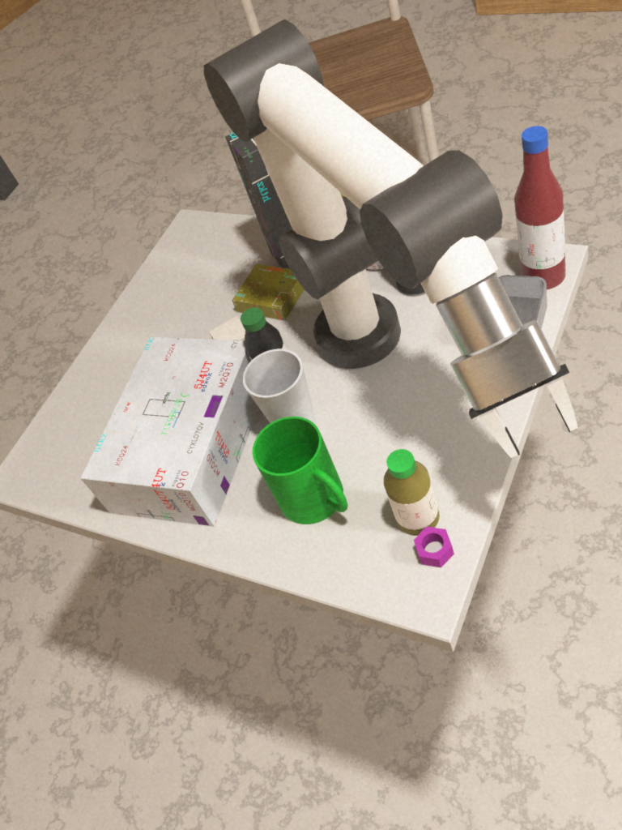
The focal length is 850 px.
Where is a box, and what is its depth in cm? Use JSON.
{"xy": [175, 432], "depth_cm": 105.9}
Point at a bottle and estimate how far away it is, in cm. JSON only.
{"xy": [539, 212], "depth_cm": 105.5}
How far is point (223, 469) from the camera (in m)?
1.077
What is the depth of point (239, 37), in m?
3.468
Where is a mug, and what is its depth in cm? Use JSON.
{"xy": [304, 484], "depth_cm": 96.4}
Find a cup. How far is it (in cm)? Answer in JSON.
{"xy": [275, 379], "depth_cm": 110.1}
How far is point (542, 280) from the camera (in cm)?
111.5
